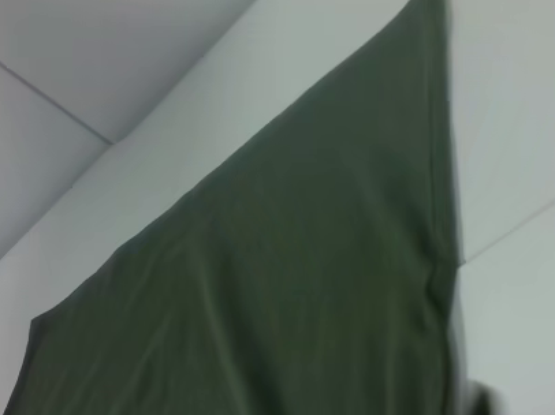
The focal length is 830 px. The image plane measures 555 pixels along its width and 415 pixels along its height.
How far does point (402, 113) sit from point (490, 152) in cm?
10.0

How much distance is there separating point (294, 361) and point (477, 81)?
0.190 metres

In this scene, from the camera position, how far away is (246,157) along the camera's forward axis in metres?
0.680

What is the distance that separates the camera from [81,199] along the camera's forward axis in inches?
40.10

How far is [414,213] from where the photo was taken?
44.2 cm

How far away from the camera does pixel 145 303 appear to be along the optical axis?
66.5 centimetres

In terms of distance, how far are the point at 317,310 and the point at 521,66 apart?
0.566ft

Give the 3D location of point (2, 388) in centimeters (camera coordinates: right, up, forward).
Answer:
(-27.5, -18.2, 83.1)

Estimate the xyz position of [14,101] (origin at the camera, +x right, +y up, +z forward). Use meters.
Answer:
(-0.315, 0.126, 1.018)

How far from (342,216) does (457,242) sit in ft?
0.358

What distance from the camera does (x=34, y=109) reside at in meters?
1.024

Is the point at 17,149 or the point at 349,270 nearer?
the point at 349,270

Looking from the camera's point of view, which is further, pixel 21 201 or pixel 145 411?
pixel 21 201

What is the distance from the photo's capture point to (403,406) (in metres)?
0.357

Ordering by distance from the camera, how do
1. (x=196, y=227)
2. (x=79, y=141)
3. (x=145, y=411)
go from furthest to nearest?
1. (x=79, y=141)
2. (x=196, y=227)
3. (x=145, y=411)

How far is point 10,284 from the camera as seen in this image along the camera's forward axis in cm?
105.1

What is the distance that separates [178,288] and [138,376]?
0.243 feet

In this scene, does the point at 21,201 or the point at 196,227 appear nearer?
the point at 196,227

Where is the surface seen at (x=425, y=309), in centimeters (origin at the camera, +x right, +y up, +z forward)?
(7.0, -4.8, 38.7)

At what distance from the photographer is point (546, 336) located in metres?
0.326

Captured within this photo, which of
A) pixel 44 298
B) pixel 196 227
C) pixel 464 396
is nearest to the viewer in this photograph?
pixel 464 396

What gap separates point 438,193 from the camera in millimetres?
438

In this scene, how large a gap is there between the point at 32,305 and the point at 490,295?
0.673 m
